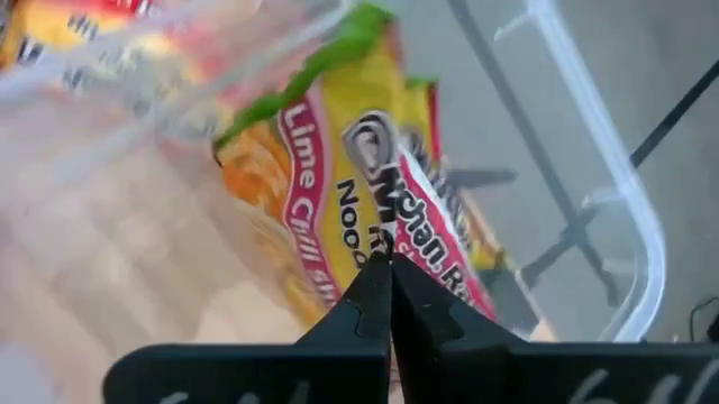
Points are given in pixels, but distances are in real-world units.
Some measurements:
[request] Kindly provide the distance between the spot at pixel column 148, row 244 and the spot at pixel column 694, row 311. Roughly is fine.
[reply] about 274 cm
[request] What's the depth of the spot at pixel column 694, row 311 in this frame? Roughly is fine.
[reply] about 200 cm
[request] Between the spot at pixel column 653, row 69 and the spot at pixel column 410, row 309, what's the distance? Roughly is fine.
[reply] about 255 cm
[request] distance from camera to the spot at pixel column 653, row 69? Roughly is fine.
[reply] about 193 cm
